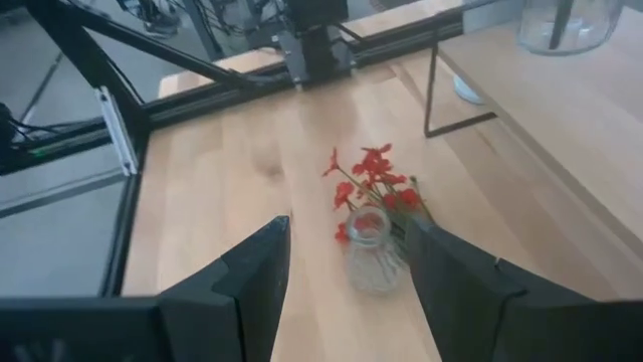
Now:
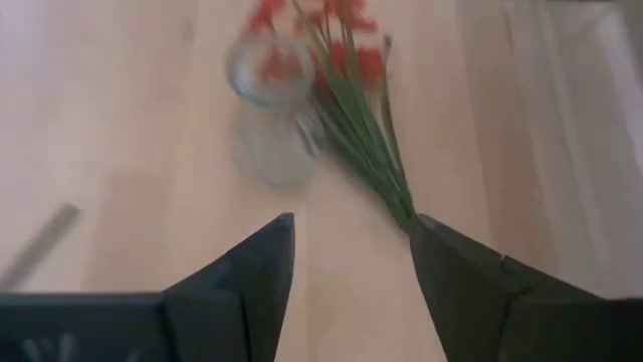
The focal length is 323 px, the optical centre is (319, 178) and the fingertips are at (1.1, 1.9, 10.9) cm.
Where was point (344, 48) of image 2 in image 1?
[391, 196]
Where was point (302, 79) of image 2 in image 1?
[385, 226]
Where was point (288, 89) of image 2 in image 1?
[380, 233]
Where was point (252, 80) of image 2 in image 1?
[356, 232]
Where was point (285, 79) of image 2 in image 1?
[373, 227]
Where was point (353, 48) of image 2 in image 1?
[395, 193]
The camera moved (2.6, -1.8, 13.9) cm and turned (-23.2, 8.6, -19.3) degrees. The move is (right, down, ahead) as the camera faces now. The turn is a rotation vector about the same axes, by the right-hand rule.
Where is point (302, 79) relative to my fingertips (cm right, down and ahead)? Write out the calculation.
Match in image 1: (385, 226)
Lens distortion: small
Without the rotation = (385, 226) rotated by (23.2, -8.6, 19.3) degrees = (339, 107)
Parallax in x = 339 − 302 = 37 px
Pixels from centre = 339 − 319 = 20 px
Depth = (focal length × move right − pixels from centre × move ahead) / parallax = (323 × 2.6 − 20 × 13.9) / 37 = (839.8 − 278) / 37 = 561.8 / 37 = 15.2 cm
Right of the camera = (x − centre x) × depth / focal length = (302 − 319) × 15.2 / 323 = -0.8 cm
Down from the camera = (y − centre y) × depth / focal length = (79 − 178) × 15.2 / 323 = -4.7 cm
From the fingertips = (right, down, depth) − fingertips = (-0.8, -4.7, 15.2) − (1.1, 1.9, 10.9) = (-1.9, -6.6, 4.3) cm
Between the fingers? no
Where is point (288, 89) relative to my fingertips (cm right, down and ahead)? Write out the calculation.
Match in image 1: (380, 233)
Lens distortion: small
Without the rotation = (380, 233) rotated by (23.2, -8.6, 19.3) degrees = (332, 112)
Parallax in x = 332 − 288 = 44 px
Pixels from centre = 332 − 319 = 13 px
Depth = (focal length × move right − pixels from centre × move ahead) / parallax = (323 × 2.6 − 13 × 13.9) / 44 = (839.8 − 180.7) / 44 = 659.1 / 44 = 15.0 cm
Right of the camera = (x − centre x) × depth / focal length = (288 − 319) × 15.0 / 323 = -1.4 cm
Down from the camera = (y − centre y) × depth / focal length = (89 − 178) × 15.0 / 323 = -4.1 cm
From the fingertips = (right, down, depth) − fingertips = (-1.4, -4.1, 15.0) − (1.1, 1.9, 10.9) = (-2.5, -6.0, 4.1) cm
Between the fingers? no
